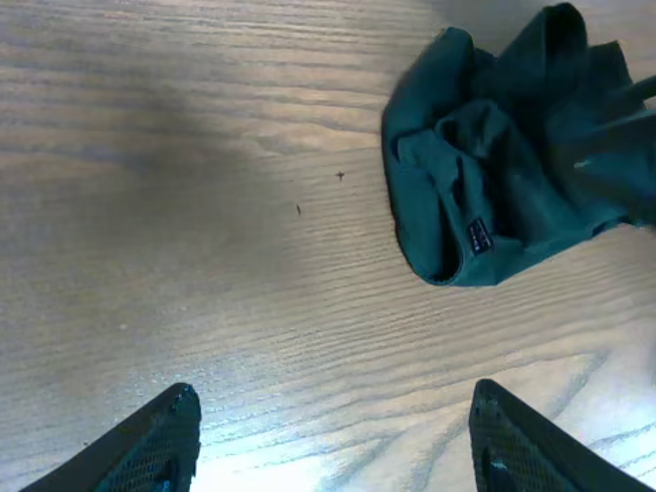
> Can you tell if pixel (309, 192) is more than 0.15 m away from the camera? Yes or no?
yes
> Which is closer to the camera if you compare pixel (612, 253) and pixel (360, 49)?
Should be pixel (360, 49).
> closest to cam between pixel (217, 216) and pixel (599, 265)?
Pixel (217, 216), I think.
